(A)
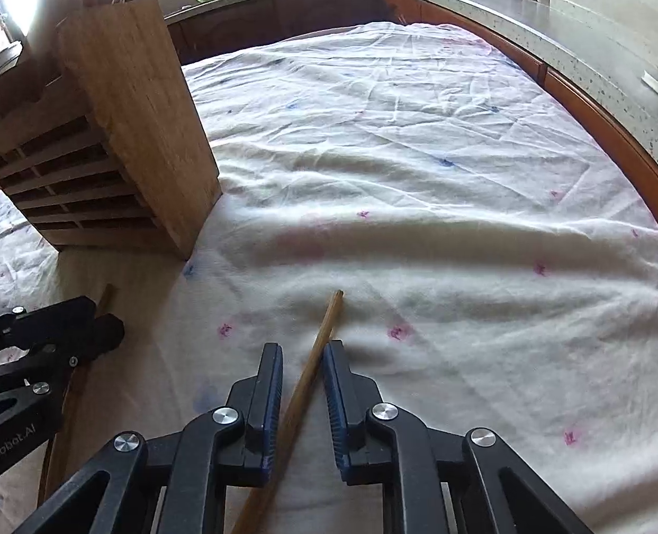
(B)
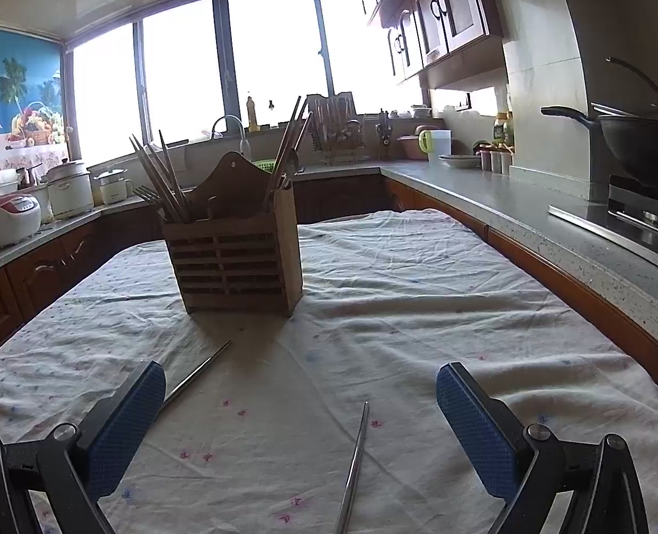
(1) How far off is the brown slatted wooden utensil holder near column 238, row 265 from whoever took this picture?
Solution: Approx. 32.9 cm.
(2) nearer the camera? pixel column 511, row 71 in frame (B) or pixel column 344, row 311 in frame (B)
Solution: Pixel column 344, row 311 in frame (B).
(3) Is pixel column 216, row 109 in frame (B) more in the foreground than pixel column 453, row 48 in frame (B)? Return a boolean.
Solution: False
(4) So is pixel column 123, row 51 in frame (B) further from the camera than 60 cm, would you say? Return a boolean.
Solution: True
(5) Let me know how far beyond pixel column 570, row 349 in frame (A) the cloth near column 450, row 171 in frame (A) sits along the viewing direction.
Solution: Approx. 6.6 cm.
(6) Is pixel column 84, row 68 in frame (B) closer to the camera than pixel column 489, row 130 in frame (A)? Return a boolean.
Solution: False
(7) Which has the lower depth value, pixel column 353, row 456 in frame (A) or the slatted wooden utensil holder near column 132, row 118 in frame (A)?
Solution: Pixel column 353, row 456 in frame (A).
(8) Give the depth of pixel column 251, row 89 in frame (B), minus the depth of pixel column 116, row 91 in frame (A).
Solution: 166.6 cm.
